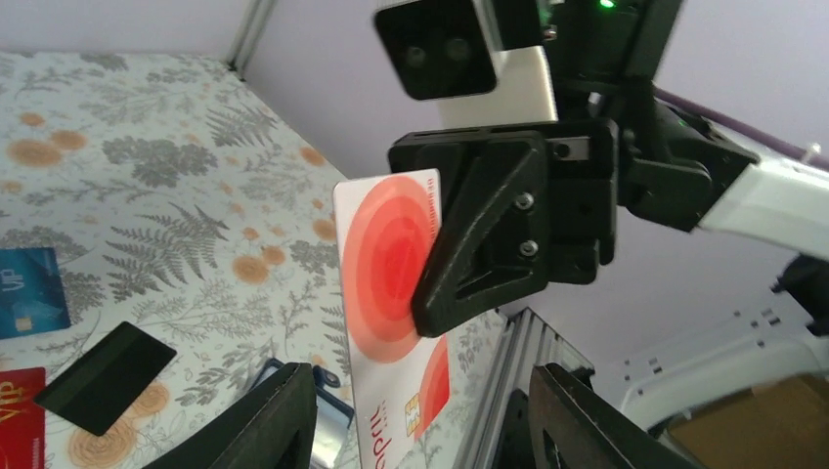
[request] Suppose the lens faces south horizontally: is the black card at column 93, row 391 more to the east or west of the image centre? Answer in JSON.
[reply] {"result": "east"}
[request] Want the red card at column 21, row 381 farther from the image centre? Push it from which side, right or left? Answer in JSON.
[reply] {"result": "right"}
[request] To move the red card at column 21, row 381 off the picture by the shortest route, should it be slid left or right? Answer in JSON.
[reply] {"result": "left"}
